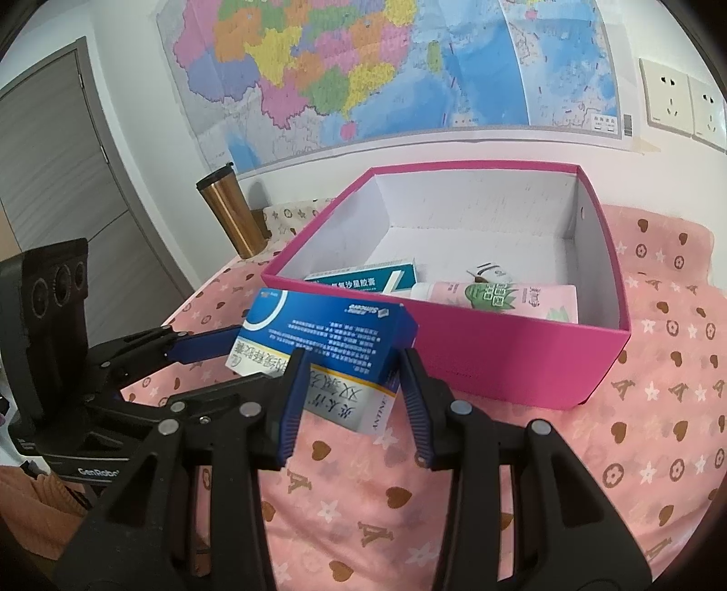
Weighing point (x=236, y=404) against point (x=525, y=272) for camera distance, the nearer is point (x=236, y=404).
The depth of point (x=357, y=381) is 11.5 centimeters.
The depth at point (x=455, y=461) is 6.3 centimeters.
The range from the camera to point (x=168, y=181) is 88.7 centimeters.
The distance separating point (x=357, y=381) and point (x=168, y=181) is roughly 116.4 centimeters.
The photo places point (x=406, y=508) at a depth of 15.1 centimeters.
